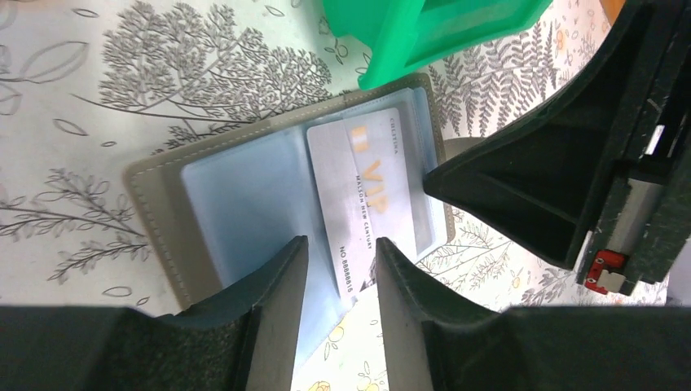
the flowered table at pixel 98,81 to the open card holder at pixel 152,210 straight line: 1.8 in
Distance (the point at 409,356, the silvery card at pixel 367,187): 4.5 in
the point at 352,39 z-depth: 6.6 in
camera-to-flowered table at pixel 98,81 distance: 4.6 in
